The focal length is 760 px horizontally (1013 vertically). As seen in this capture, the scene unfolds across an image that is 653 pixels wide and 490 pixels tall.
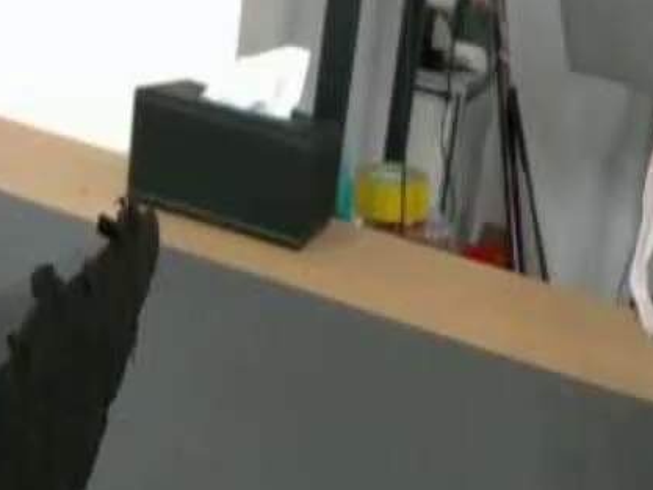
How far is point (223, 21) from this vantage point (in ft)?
3.077

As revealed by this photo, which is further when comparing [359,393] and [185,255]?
[185,255]

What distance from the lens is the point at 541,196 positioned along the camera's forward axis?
3.100 m

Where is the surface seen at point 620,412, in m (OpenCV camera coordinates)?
(0.238, 0.102, 0.591)

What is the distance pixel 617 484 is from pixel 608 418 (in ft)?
0.275

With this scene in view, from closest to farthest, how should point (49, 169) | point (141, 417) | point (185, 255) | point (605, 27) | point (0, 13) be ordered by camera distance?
point (141, 417) → point (185, 255) → point (49, 169) → point (0, 13) → point (605, 27)

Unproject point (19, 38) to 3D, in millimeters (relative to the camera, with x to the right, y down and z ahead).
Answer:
(-390, -199, 1013)

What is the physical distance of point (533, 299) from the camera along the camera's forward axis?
2.564 ft

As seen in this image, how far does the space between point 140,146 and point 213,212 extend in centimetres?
9.2

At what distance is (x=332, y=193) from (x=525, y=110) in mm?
2362

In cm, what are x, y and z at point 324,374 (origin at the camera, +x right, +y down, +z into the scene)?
(0.0, 7.2, 56.4)

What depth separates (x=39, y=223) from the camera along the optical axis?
715mm

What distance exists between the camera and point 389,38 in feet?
4.865

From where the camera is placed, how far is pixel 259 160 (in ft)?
2.541

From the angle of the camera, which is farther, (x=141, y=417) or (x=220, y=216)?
(x=220, y=216)

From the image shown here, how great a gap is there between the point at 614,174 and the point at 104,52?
2482 mm

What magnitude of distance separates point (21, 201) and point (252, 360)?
0.316m

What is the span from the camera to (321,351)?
1.947ft

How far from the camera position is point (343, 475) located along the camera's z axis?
1.512 ft

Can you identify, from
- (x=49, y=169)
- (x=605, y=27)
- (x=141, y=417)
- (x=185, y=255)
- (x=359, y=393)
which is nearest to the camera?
(x=141, y=417)

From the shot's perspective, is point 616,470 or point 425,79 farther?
point 425,79

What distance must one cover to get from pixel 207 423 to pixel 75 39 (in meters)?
0.626

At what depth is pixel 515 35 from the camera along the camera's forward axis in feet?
9.887
